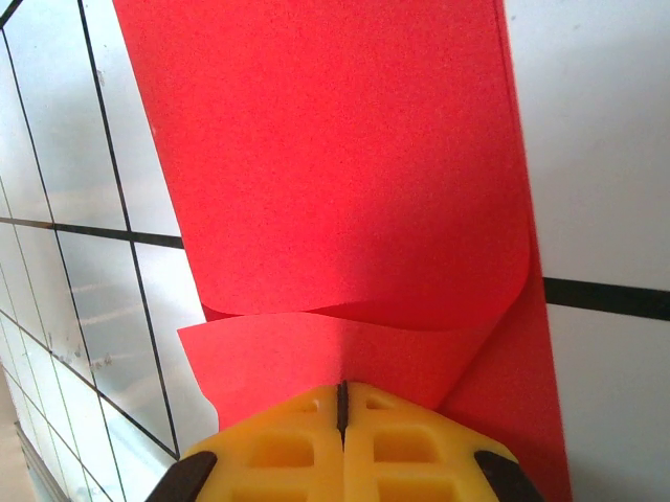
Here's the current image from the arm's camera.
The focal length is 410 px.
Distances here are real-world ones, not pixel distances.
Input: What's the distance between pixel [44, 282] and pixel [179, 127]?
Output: My estimate is 22.1 cm.
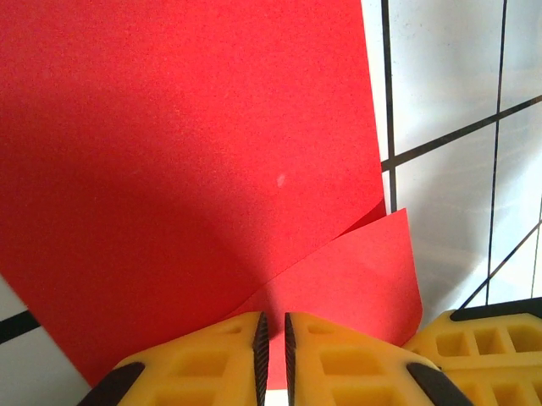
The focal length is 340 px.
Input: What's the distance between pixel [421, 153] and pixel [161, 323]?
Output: My estimate is 11.4 cm.
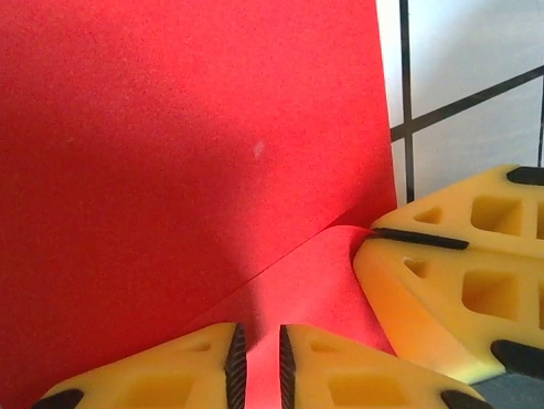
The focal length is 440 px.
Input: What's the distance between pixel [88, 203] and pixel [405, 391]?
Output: My estimate is 5.6 cm.
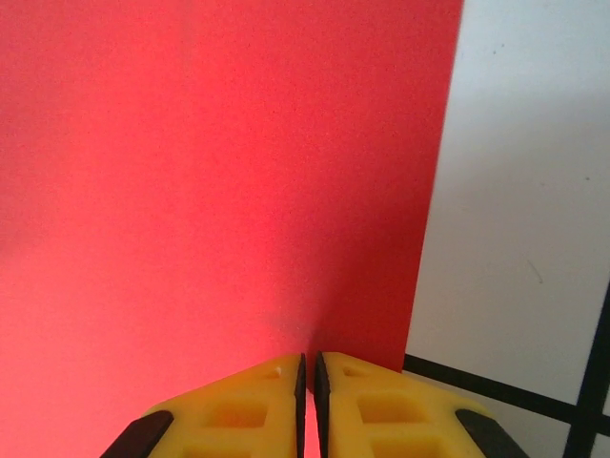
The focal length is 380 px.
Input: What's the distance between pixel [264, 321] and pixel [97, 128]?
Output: My estimate is 7.9 cm.
